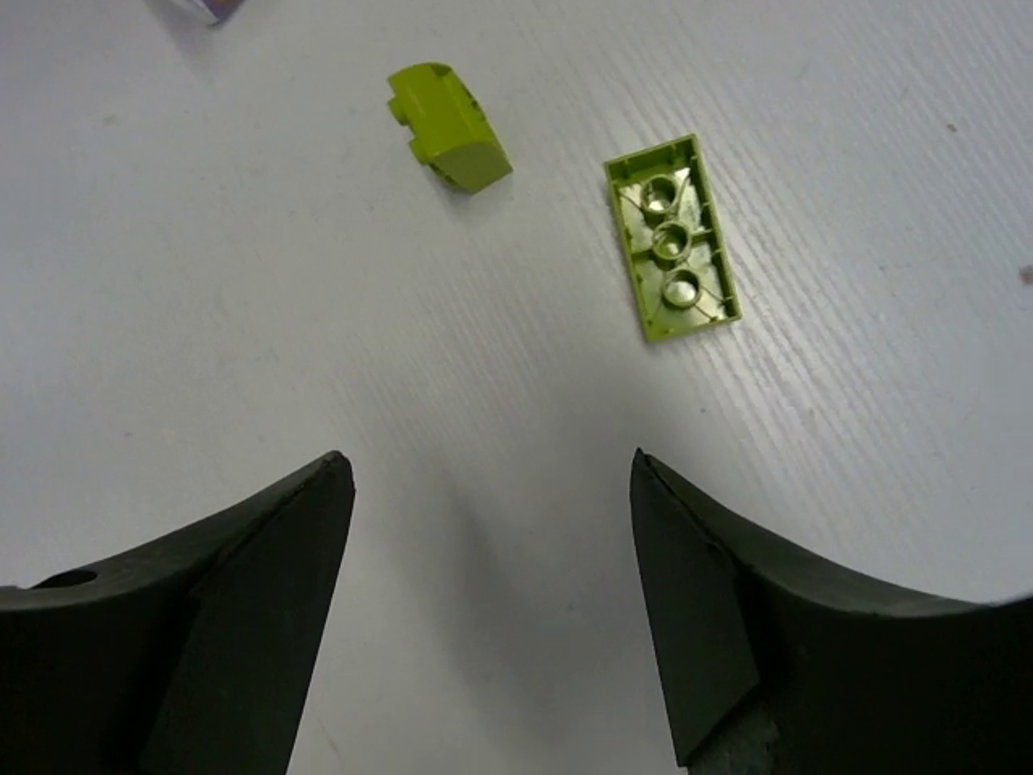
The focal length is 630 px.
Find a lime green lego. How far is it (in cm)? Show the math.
Location: (457, 144)
Edge pixels: (411, 66), (479, 189)
Size in pixels = √((479 - 411)² + (189 - 66)²) = 141 px
Actual size ≈ 5.0 cm
Depth = focal length × actual size / size in pixels = 630 × 5.0 / 141 = 22.3 cm
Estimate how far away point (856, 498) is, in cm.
22.4
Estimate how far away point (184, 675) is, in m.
0.07
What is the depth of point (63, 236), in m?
0.30
